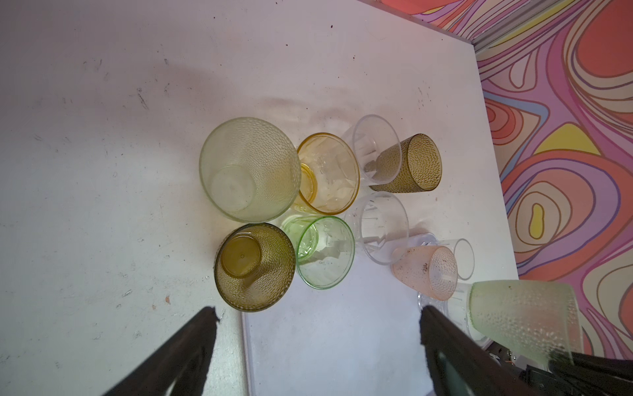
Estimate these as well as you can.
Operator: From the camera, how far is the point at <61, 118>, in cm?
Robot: about 20.2 centimetres
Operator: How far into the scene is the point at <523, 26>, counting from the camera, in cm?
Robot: about 59.7 centimetres
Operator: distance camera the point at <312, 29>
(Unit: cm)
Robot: about 35.5 centimetres
